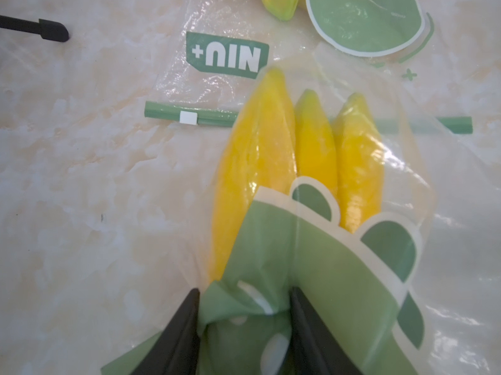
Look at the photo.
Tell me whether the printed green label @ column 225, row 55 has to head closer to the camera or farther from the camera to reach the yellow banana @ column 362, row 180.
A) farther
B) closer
B) closer
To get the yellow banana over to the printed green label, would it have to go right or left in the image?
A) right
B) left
B) left
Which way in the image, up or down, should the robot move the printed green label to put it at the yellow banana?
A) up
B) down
B) down
